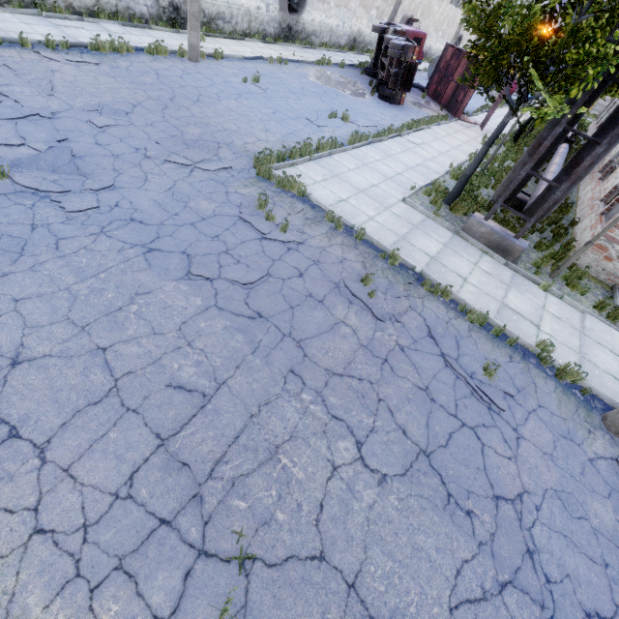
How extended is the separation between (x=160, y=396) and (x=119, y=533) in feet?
4.76

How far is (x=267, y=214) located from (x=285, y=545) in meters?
6.03

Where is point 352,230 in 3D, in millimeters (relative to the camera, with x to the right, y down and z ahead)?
(1111, -2035, 7988)

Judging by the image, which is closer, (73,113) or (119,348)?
(119,348)

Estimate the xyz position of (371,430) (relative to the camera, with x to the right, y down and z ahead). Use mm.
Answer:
(912, 1774, 4523)

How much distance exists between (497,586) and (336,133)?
44.6ft

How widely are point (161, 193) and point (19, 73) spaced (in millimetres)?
6319

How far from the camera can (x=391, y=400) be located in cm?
495

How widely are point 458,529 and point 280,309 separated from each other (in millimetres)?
4062

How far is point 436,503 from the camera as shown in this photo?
13.5ft

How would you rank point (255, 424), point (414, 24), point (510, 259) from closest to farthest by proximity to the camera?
point (255, 424)
point (510, 259)
point (414, 24)

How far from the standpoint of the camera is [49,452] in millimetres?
3332

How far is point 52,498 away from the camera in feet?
10.2

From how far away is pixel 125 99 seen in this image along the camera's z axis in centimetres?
926

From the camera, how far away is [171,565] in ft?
9.83

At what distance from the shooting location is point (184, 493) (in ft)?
11.2

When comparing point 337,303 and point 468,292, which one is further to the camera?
point 468,292

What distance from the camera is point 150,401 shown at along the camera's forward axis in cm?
394

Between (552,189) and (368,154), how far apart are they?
20.4ft

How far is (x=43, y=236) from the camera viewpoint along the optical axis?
5152 millimetres

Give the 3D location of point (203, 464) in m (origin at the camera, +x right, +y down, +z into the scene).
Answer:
(-1.24, 1.82, 3.62)

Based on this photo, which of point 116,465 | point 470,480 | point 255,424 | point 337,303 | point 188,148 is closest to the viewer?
point 116,465
